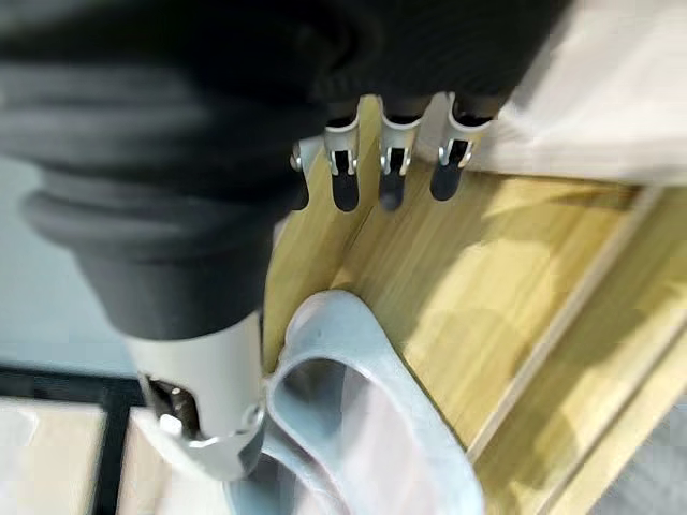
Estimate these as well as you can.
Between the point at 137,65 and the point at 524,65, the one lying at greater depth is the point at 524,65.
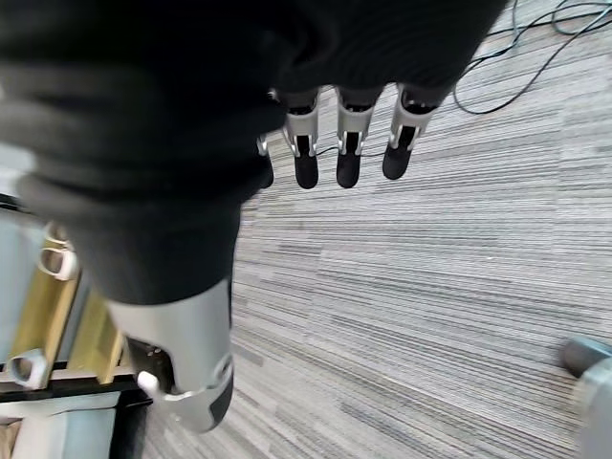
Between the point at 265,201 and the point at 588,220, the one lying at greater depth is the point at 265,201.
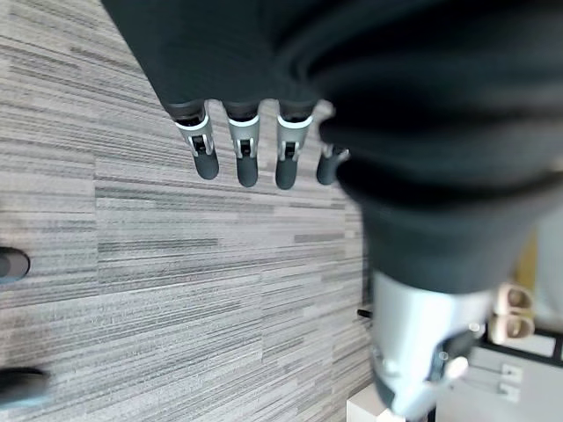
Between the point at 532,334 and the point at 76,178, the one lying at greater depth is the point at 532,334.
